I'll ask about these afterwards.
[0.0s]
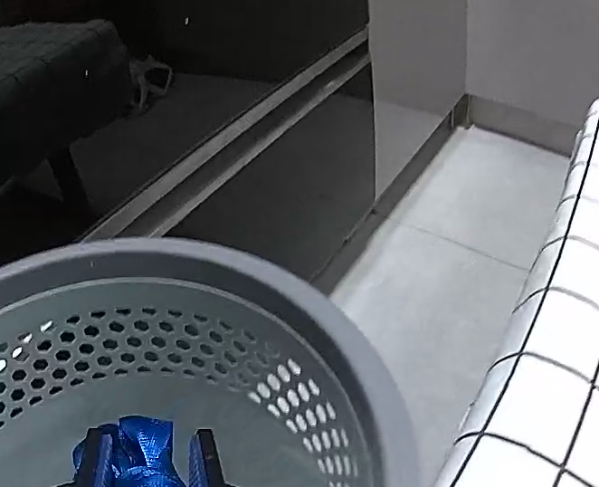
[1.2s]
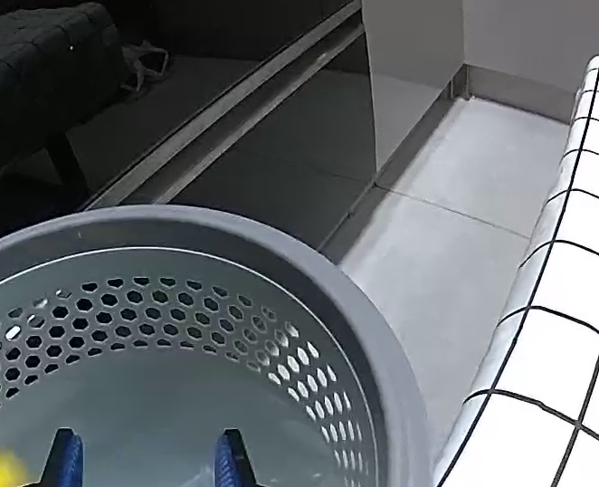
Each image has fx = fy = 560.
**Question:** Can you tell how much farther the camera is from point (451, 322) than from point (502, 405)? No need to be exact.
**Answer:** 0.58m.

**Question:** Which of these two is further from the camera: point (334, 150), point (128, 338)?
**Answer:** Point (334, 150).

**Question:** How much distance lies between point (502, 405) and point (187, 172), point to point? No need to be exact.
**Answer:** 0.36m.

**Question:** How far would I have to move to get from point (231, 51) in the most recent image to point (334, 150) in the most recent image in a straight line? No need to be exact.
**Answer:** 0.26m.

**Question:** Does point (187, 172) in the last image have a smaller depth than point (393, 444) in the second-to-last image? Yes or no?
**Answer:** No.

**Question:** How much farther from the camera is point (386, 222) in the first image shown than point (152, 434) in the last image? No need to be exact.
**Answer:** 0.65m.

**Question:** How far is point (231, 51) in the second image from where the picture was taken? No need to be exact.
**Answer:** 0.49m.

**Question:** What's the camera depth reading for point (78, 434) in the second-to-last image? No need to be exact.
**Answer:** 0.31m.

